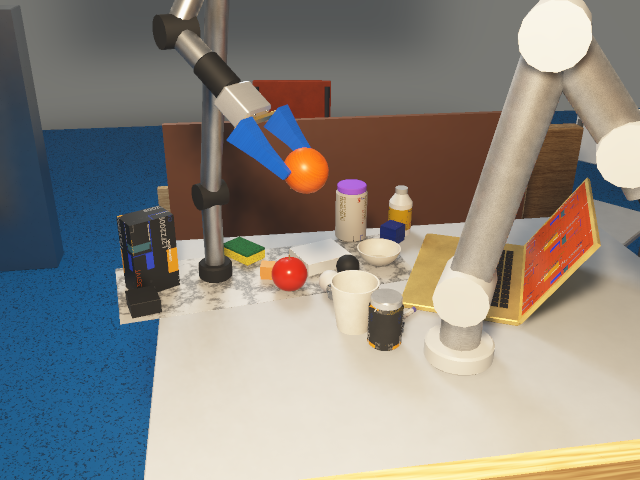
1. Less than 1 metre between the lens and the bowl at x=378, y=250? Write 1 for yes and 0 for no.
0
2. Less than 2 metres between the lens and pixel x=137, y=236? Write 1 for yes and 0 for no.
1
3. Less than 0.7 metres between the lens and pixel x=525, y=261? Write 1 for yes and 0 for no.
0
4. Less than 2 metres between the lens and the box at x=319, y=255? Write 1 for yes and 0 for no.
1
